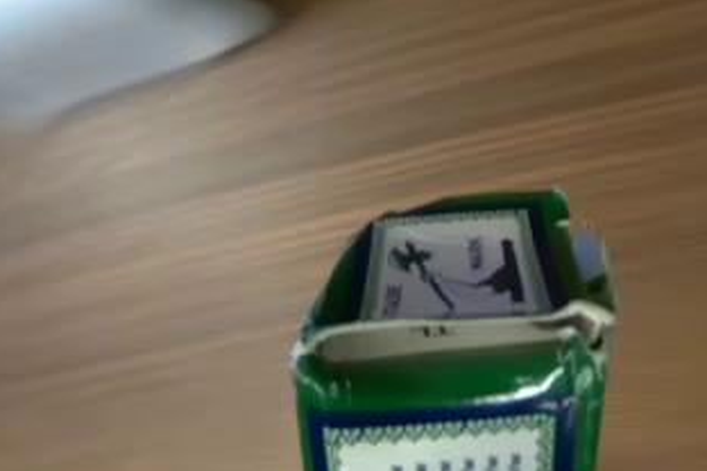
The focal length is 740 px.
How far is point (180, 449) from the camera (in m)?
0.241
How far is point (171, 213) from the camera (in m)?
0.222
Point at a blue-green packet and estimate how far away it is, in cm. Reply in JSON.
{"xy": [452, 347], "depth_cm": 5.9}
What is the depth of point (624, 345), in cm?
20.3
